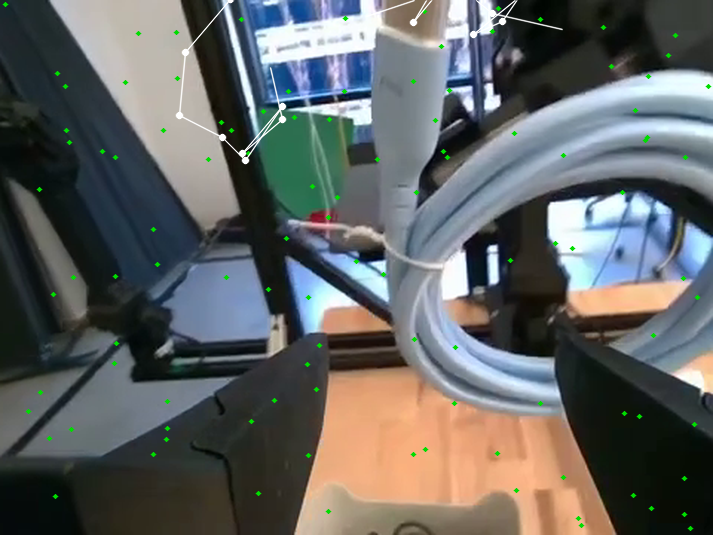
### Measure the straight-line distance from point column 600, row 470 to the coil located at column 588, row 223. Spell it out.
Three hundred thirty centimetres

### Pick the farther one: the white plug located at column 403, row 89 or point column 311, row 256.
Point column 311, row 256

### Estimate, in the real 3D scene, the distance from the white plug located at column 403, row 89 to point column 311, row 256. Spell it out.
Fifty-seven centimetres

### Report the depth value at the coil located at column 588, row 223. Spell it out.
Three hundred two centimetres

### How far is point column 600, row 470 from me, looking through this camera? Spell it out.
Eight centimetres

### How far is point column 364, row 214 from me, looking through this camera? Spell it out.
One hundred sixteen centimetres

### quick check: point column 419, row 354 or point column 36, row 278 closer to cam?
Point column 419, row 354

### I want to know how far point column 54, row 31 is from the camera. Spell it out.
Two hundred seventy-five centimetres

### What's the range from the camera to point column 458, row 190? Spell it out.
Twelve centimetres

